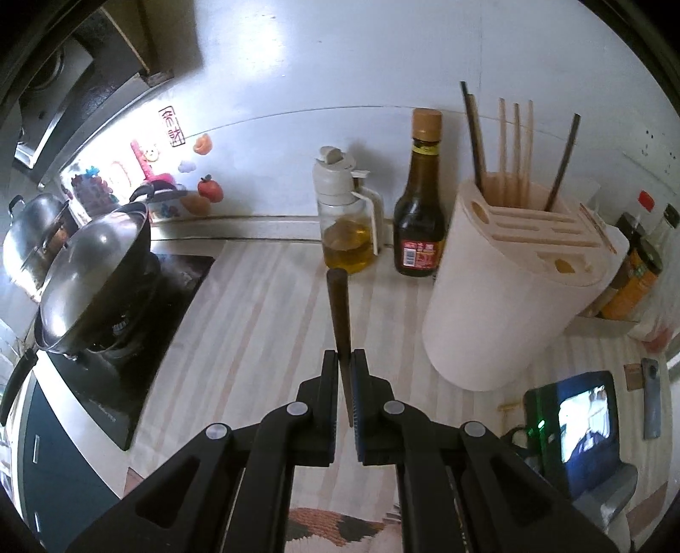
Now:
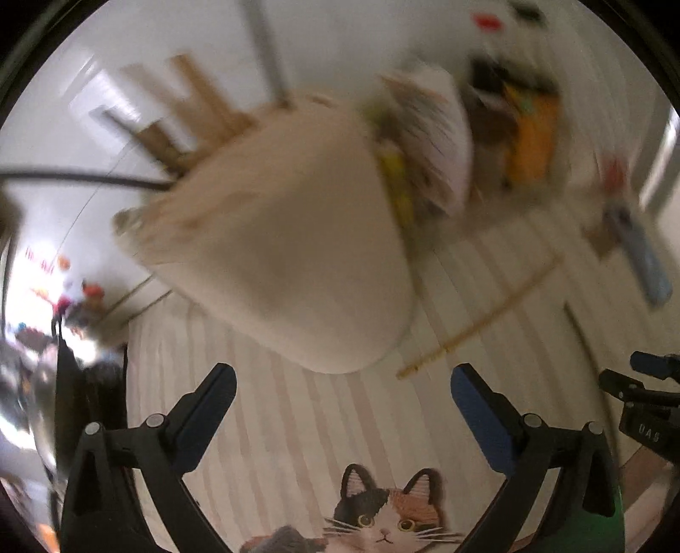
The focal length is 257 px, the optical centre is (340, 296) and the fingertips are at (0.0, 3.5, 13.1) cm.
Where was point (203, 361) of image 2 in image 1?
[323, 324]
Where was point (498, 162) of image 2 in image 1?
[608, 296]
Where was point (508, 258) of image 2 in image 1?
[580, 359]
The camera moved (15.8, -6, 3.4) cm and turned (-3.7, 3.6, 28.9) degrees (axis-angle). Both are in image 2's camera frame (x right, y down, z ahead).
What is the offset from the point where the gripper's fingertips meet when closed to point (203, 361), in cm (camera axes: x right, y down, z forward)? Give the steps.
Match in image 1: (323, 324)
Lens distortion: too large to triangulate
Estimated depth ≈ 29.0 cm
Right of the camera ≈ -17.6 cm
Down from the camera ≈ 8.4 cm
Offset = (right, down, depth) - fingertips = (-17.6, 8.4, 29.0) - (0.0, 3.5, 13.1) = (-17.6, 4.9, 15.9) cm
Would closing now pinch that exact spot? no
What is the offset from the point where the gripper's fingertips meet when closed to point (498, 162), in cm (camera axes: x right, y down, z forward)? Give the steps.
Match in image 1: (608, 296)
Lens distortion: too large to triangulate
Estimated depth ≈ 19.5 cm
Right of the camera ≈ 15.8 cm
Down from the camera ≈ -13.4 cm
Offset = (right, down, depth) - fingertips = (15.8, -13.4, 19.5) - (0.0, 3.5, 13.1) = (15.8, -16.9, 6.4) cm
Would closing now pinch that exact spot? no
